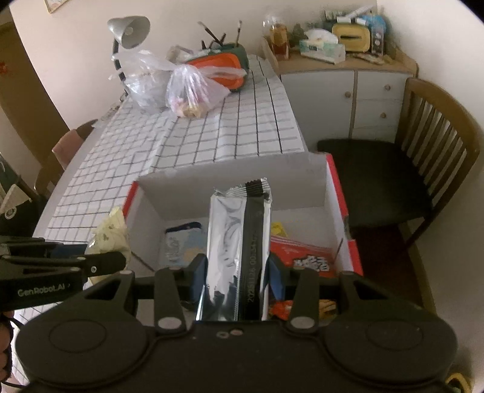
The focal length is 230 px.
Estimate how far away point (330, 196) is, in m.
0.27
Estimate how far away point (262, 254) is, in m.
0.13
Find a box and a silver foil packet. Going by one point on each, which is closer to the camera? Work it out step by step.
Box: pixel (308, 199), depth ≈ 32.6 cm
Silver foil packet: pixel (239, 221), depth ≈ 14.2 cm
Compare the depths: 14.2 < 32.6
Closer: silver foil packet
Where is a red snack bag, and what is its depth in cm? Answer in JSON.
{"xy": [293, 253], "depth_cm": 25.0}
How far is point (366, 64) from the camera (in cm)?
62.6
